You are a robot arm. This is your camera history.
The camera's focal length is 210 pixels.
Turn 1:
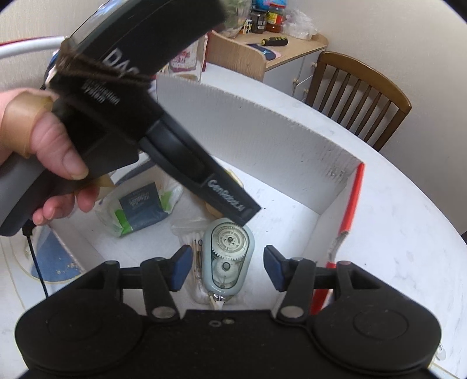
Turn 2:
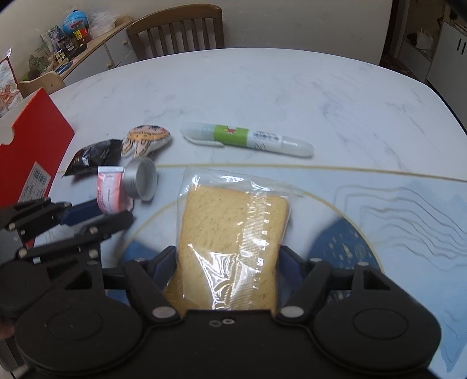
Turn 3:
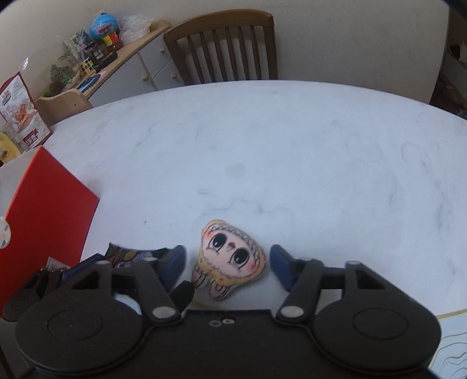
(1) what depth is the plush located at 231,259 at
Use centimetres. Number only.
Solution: 12.9
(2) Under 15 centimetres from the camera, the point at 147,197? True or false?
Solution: false
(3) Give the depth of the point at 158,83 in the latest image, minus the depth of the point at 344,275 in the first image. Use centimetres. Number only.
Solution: 65.0
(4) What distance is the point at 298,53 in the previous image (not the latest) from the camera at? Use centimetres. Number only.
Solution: 33.3
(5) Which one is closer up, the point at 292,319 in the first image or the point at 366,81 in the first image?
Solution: point at 292,319 in the first image
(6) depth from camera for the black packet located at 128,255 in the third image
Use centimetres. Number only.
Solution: 16.8
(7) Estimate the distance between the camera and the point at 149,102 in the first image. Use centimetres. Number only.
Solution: 8.0
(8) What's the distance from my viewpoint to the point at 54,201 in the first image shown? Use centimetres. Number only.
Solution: 10.0
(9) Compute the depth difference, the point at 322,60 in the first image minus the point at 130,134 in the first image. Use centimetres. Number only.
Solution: 63.5
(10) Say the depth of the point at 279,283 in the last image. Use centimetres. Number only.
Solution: 15.3
